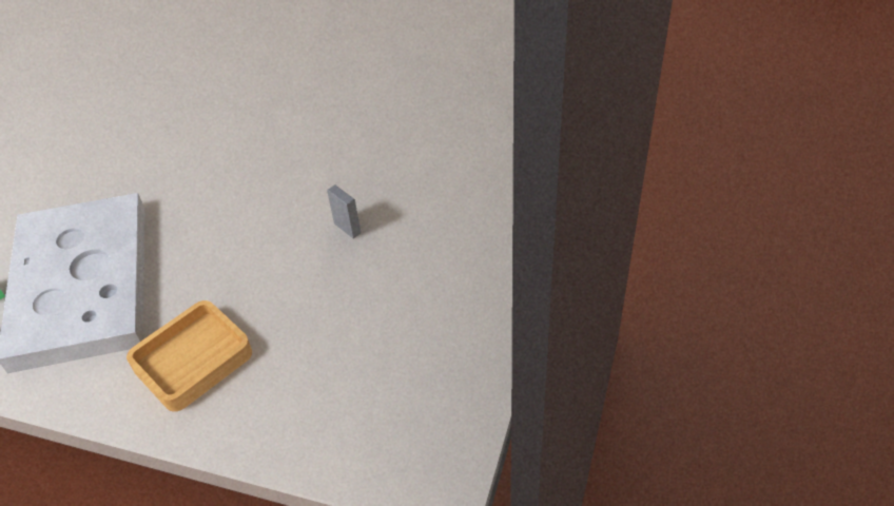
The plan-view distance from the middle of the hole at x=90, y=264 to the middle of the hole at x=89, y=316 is 3 inches.
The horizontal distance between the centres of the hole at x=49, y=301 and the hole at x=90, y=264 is 2 inches.
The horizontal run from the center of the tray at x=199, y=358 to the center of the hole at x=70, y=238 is 8 inches.
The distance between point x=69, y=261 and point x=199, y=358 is 8 inches.
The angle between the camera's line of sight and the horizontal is 49°.
